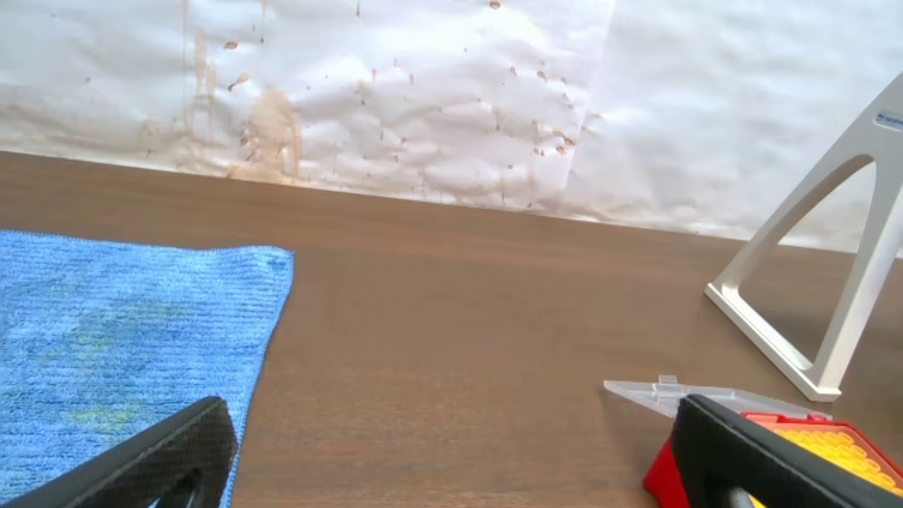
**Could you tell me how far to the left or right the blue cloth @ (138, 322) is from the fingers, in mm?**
left 243 mm

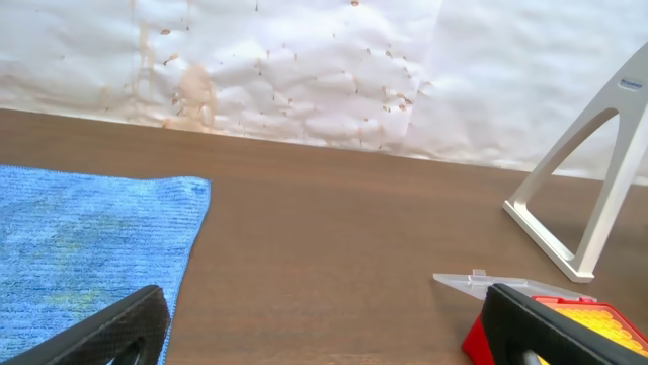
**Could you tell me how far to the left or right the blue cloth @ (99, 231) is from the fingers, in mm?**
left 244 mm

